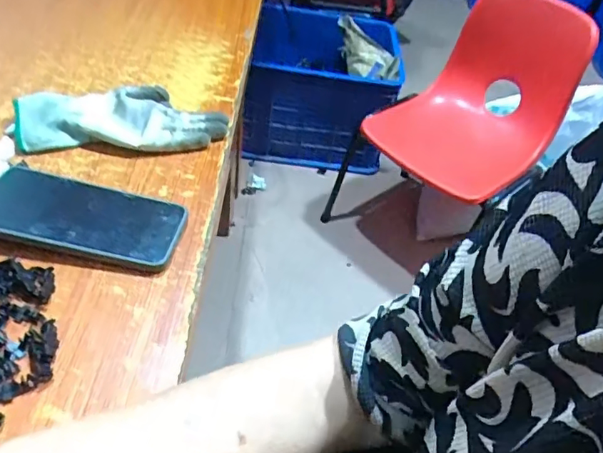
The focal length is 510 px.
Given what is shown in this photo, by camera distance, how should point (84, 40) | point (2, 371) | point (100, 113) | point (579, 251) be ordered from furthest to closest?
point (84, 40) > point (100, 113) > point (2, 371) > point (579, 251)

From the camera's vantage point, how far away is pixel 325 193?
165.3cm

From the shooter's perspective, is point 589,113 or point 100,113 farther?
point 589,113

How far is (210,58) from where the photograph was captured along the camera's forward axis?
721 millimetres

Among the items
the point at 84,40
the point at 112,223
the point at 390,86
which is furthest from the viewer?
the point at 390,86

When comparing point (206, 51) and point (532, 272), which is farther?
point (206, 51)

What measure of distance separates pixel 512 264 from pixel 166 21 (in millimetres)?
646

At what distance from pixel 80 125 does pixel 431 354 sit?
426 mm

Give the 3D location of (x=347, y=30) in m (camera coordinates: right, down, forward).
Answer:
(0.161, -0.689, 1.803)

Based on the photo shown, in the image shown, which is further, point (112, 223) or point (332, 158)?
point (332, 158)

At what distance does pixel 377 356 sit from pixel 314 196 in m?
1.359

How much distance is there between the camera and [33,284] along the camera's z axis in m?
0.396

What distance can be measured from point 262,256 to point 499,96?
0.873 meters

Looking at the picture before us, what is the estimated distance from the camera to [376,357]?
0.310 meters

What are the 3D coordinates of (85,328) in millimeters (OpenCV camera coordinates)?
(-159, 75, 384)

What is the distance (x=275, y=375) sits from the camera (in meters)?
0.338

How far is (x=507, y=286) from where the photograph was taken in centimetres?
24.5

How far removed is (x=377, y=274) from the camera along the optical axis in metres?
1.356

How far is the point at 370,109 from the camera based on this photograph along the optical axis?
1.572 metres

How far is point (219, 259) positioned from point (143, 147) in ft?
2.738

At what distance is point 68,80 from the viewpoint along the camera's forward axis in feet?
2.077

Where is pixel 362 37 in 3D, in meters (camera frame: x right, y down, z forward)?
(0.214, -0.656, 1.780)

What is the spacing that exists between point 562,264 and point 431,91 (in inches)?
48.35
